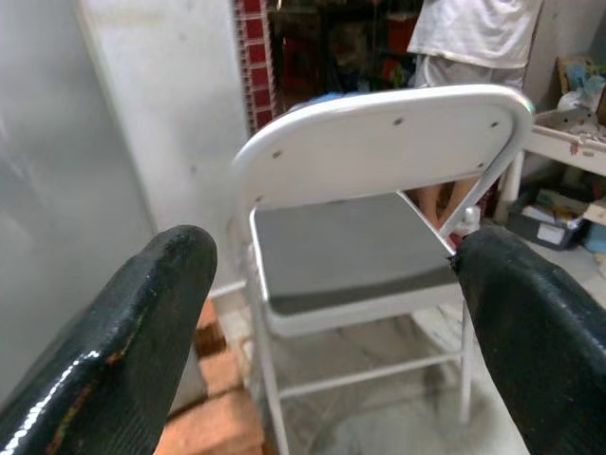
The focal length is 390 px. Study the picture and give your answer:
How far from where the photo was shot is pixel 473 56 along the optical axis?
1044mm

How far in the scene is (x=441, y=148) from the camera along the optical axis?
1.625 ft

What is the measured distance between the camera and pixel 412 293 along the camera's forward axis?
2.113ft

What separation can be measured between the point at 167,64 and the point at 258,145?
0.543 meters

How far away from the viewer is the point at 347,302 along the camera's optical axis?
64.0 centimetres

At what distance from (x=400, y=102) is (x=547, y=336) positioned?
38.3cm

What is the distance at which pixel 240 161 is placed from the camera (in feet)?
1.417

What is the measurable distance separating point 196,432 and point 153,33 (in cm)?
80.1

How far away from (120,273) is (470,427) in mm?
979

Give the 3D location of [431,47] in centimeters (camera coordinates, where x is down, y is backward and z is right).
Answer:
(-50.9, -107.7, 36.3)

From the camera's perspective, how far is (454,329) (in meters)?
1.061

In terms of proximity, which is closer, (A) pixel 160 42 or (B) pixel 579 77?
(A) pixel 160 42

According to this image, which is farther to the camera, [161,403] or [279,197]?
[279,197]

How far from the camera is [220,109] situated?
0.897 m

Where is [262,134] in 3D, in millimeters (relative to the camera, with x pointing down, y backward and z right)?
(-99, -411, -43)

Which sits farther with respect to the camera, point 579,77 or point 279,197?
point 579,77

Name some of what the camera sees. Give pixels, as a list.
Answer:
- white folding chair (379, 180)

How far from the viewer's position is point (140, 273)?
7.2cm
